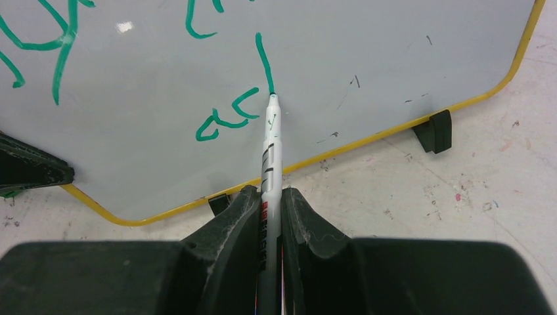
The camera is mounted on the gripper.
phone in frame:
false
point (179,56) depth from viewpoint:
13.7 cm
white marker pixel:
(270,151)
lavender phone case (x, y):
not in this picture
farther one between point (26,107) and point (158,164):
point (158,164)
